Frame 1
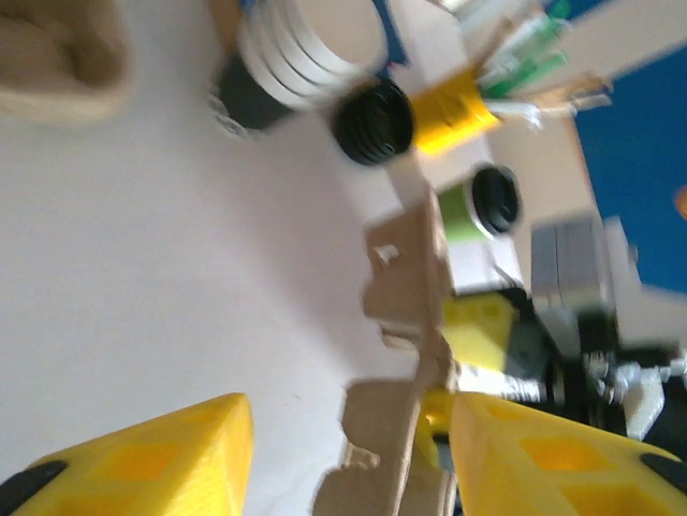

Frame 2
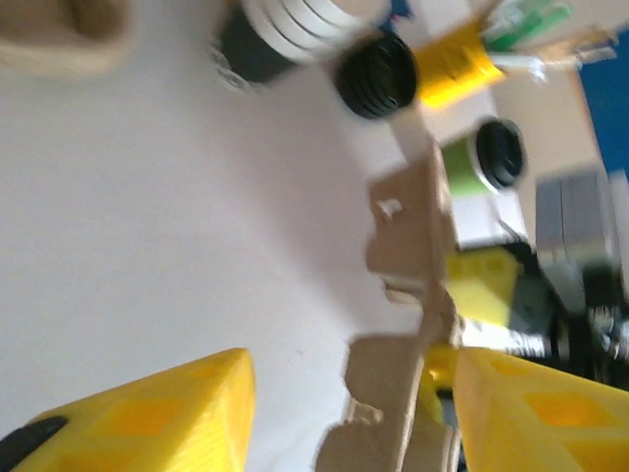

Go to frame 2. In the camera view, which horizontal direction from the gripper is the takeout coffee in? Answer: right
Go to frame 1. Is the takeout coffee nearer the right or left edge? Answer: right
